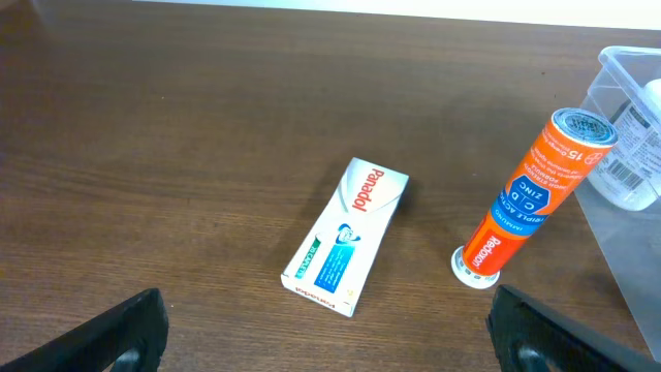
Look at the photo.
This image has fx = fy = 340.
What's the depth of the white-and-blue Panadol box at 326,270 in this frame in cm? Round it.
22

I'm about to grab the white-and-blue Panadol box at 326,270. How wide is it in cm? Round it.
5

I want to know how far the white-and-blue Panadol box at 326,270 is from the white bottle at 625,176. In cm, please. Round it.
24

